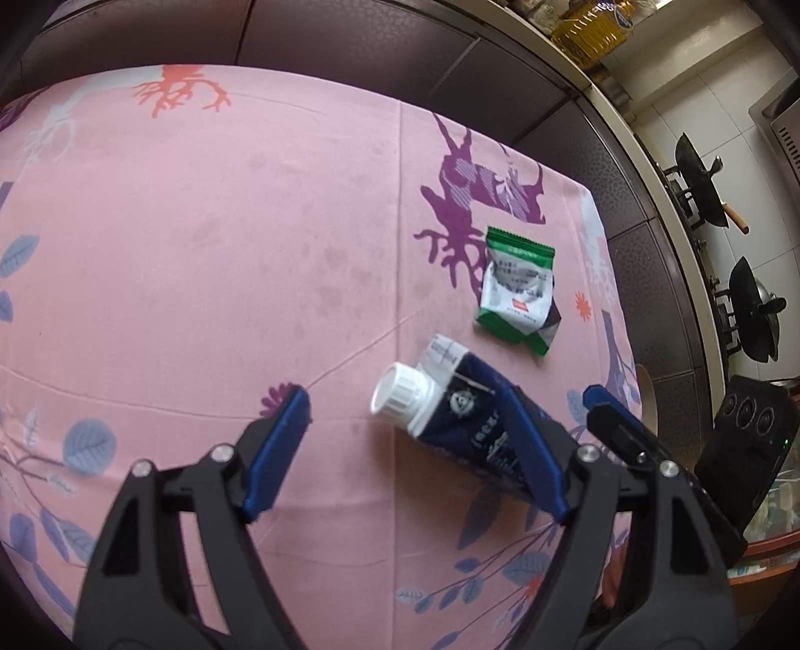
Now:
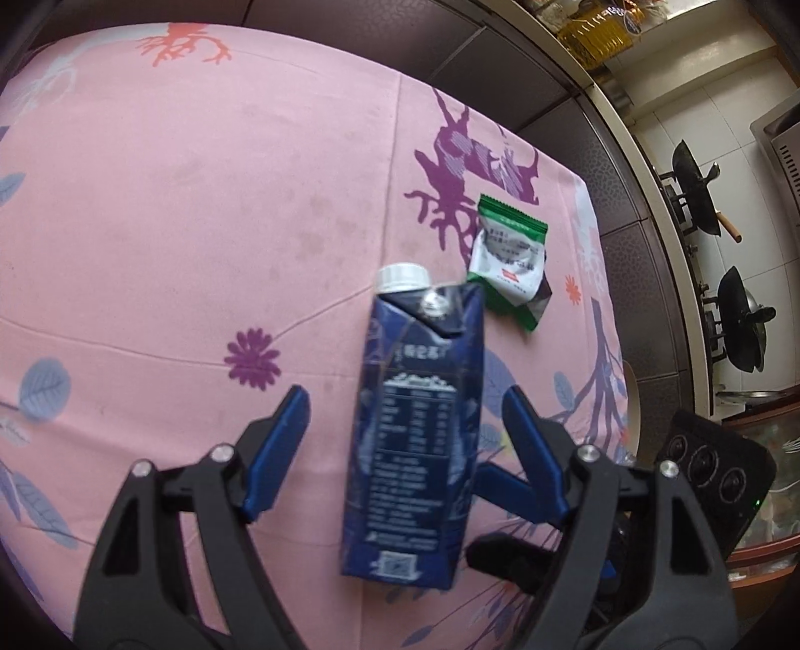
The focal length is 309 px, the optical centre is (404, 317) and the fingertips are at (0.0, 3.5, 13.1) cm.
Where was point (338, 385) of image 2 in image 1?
[365, 427]
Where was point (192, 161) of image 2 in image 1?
[209, 221]
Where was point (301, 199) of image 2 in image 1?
[317, 252]
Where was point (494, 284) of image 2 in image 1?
[505, 316]
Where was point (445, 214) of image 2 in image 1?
[455, 250]
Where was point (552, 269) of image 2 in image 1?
[562, 288]
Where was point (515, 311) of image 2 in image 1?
[527, 339]
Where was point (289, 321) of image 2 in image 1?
[317, 373]
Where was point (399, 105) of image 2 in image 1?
[402, 137]
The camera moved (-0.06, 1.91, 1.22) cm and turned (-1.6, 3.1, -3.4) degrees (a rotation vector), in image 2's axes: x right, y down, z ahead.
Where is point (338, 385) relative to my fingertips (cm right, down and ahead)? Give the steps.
Match in image 1: (365, 427)
Lens distortion: too large to triangulate
Depth by eye ≈ 14.0 cm
Right of the camera ≈ -3.1 cm
Down from the camera ≈ 3.2 cm
From the fingertips = (right, down, depth) - fingertips = (-3.1, 3.2, 14.0) - (0.0, 3.5, 13.1) = (-3.1, -0.3, 0.9) cm
Is that point where the fingertips would close? maybe
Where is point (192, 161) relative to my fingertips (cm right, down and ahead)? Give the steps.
Match in image 1: (209, 221)
Lens distortion: too large to triangulate
Depth by eye ≈ 11.9 cm
Right of the camera ≈ -11.2 cm
Down from the camera ≈ -8.2 cm
From the fingertips = (right, down, depth) - fingertips = (-11.2, -8.2, 11.9) - (0.0, 3.5, 13.1) = (-11.2, -11.7, -1.2) cm
Is that point where the fingertips would close? no
